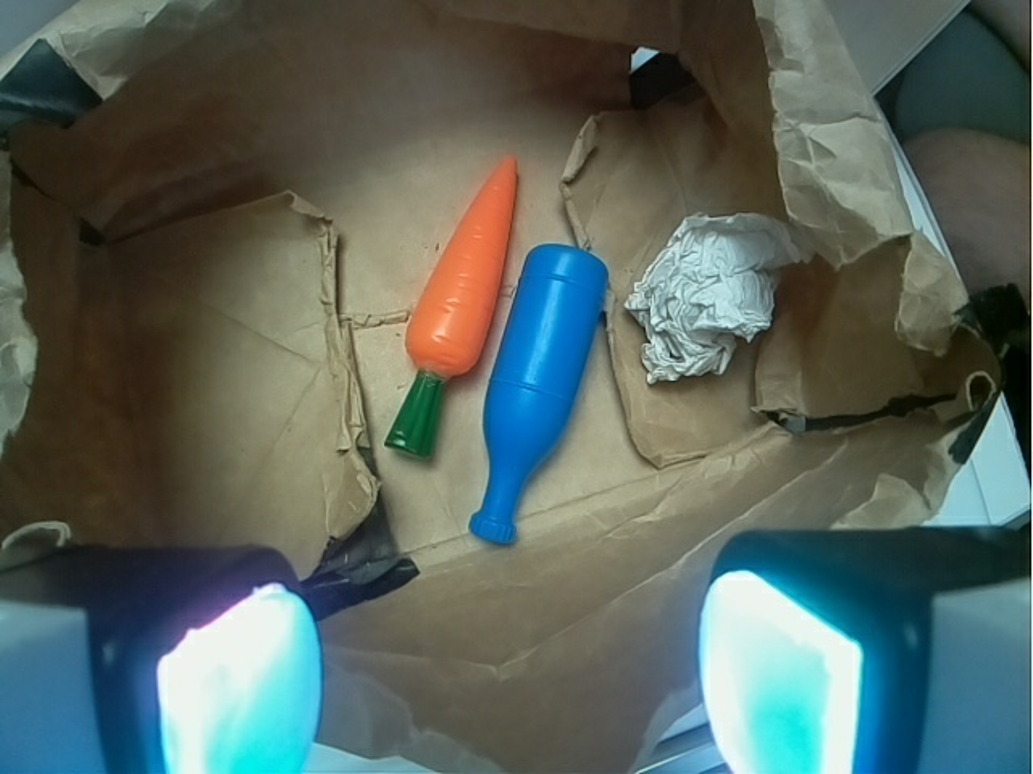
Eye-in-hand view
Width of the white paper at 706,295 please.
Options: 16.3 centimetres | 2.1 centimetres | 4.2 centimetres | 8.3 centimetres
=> 4.2 centimetres
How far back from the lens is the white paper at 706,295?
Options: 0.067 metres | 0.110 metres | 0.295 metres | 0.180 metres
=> 0.180 metres
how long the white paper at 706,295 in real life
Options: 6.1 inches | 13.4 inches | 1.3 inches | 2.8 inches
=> 2.8 inches
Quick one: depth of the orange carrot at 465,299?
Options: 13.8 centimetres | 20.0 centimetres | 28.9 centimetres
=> 20.0 centimetres
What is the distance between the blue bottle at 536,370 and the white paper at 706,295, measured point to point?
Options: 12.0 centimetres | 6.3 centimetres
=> 6.3 centimetres
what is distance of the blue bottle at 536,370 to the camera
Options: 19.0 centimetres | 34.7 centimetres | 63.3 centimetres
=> 19.0 centimetres
